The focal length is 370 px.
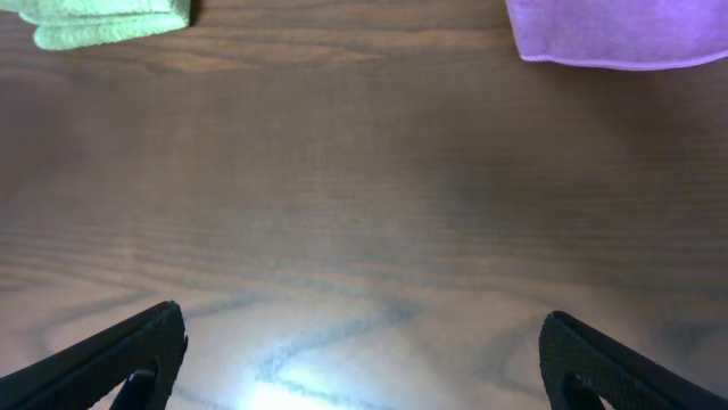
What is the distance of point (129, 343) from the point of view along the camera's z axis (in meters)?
0.072

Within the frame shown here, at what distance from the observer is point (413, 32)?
0.906 feet

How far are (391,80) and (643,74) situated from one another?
0.165 meters

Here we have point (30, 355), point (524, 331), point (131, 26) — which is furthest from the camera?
point (131, 26)

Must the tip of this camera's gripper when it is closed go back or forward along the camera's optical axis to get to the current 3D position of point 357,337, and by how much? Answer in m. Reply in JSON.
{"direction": "forward", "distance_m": 0.141}

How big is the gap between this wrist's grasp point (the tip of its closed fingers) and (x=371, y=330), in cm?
14.8

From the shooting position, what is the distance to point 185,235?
0.899 ft

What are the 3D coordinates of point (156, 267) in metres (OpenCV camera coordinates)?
(-0.152, 0.047, 0.273)

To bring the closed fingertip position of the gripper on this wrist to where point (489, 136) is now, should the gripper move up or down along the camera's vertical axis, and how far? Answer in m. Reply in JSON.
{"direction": "up", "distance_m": 0.080}

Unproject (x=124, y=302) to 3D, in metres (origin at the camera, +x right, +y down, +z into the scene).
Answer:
(-0.175, 0.073, 0.271)

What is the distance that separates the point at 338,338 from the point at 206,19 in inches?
11.17

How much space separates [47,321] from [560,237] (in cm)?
37.4

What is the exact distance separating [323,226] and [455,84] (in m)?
0.136

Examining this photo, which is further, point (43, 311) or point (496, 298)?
point (43, 311)

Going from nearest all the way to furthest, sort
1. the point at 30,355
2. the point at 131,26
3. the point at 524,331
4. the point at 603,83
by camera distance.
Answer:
1. the point at 524,331
2. the point at 603,83
3. the point at 30,355
4. the point at 131,26

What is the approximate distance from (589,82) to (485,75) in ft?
0.222

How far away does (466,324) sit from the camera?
22.5 cm

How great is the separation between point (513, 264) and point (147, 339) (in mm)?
205

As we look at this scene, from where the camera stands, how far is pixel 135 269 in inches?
10.85

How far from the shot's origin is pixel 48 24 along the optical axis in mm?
327

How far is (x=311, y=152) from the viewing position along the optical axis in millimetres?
270

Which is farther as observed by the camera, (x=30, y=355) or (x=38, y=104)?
(x=38, y=104)

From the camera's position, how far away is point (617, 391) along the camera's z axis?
0.069 meters

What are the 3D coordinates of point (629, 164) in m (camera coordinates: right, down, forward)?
(0.168, -0.024, 0.228)

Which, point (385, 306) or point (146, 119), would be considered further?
point (146, 119)

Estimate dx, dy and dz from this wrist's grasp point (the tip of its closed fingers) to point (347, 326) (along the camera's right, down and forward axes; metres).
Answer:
(-0.008, 0.044, 0.143)

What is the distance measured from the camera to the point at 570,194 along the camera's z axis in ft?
0.757
